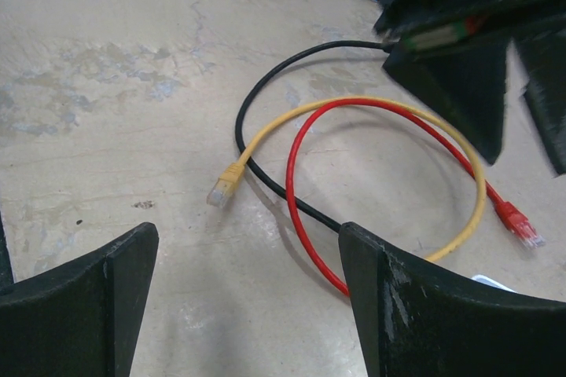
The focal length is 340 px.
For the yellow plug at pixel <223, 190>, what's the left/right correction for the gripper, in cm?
left: 1.7 cm
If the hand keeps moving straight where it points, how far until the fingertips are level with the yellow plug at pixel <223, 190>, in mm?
approximately 76 mm
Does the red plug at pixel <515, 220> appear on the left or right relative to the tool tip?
right
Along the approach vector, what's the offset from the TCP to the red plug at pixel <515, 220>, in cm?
approximately 8.7 cm
